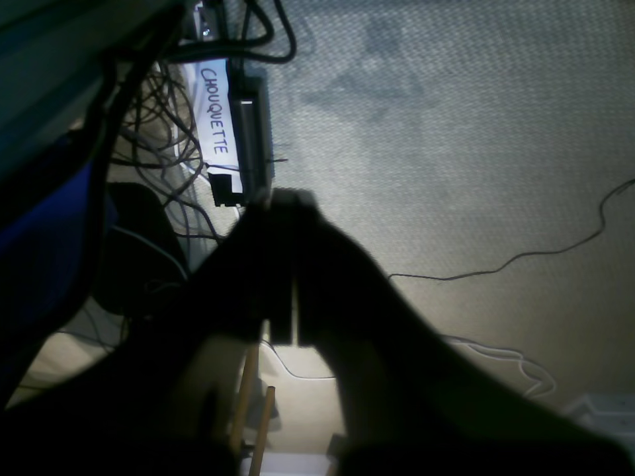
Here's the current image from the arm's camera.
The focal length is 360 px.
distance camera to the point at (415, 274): 0.816 metres
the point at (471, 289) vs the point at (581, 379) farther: the point at (581, 379)
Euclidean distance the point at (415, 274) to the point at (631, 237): 0.410 metres
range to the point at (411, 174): 0.648 metres
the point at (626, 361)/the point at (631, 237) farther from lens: the point at (626, 361)
